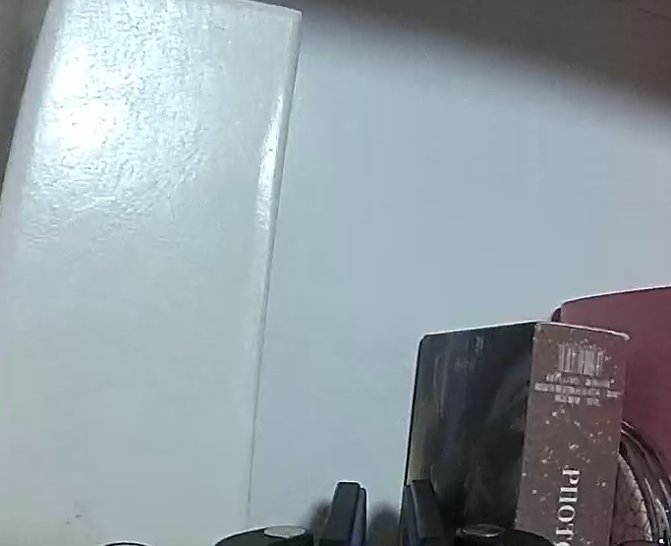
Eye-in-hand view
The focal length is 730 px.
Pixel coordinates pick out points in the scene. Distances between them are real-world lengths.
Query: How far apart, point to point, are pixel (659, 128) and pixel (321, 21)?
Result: Estimated: 11.2 centimetres.
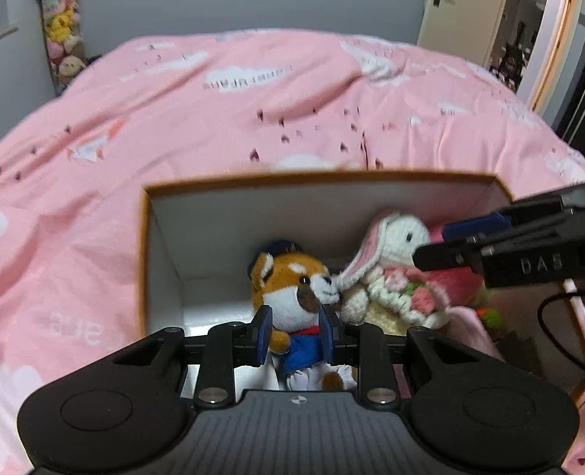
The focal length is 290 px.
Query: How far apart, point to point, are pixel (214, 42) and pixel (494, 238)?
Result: Estimated: 97.8 centimetres.
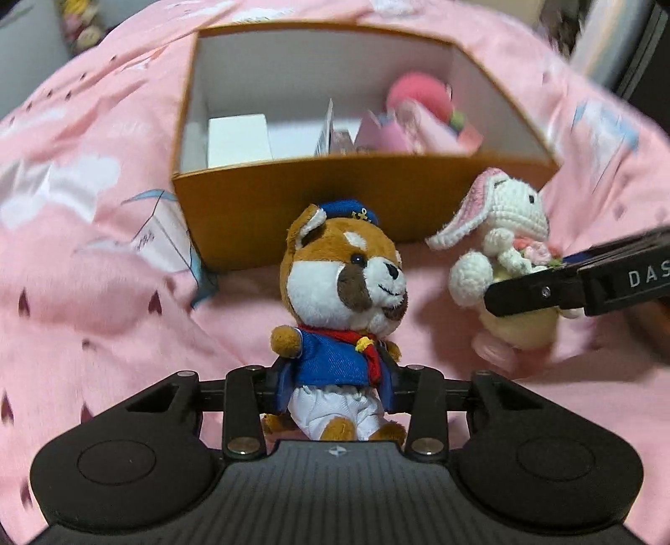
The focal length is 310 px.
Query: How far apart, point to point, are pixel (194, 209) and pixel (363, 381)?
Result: Estimated: 15.0 centimetres.
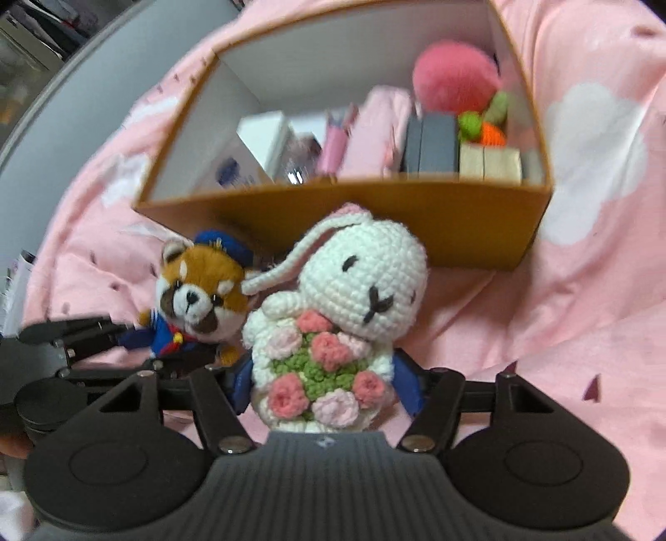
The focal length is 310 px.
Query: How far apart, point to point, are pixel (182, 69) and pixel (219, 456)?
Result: Estimated: 79.0 centimetres.
